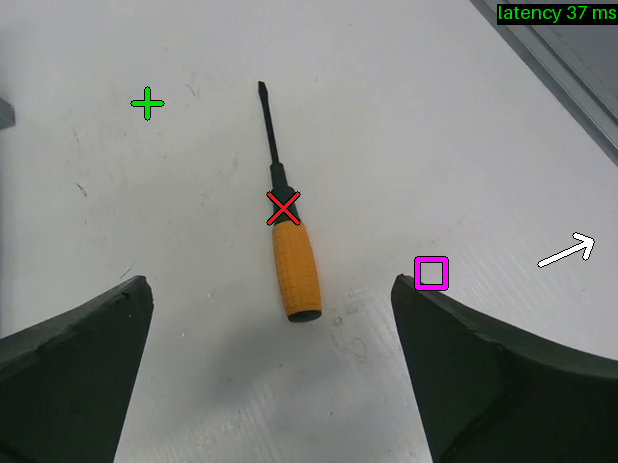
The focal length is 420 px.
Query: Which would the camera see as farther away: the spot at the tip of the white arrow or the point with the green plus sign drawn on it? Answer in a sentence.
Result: The farther one is the point with the green plus sign drawn on it.
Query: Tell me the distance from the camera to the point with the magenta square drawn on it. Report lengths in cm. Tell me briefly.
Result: About 24 centimeters.
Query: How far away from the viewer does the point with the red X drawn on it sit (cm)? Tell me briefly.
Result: It's about 24 centimeters away.
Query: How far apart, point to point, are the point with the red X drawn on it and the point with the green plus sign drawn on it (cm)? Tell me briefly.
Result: Roughly 13 centimeters in a straight line.
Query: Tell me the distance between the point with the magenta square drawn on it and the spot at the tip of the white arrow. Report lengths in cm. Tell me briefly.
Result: Just about 9 centimeters.
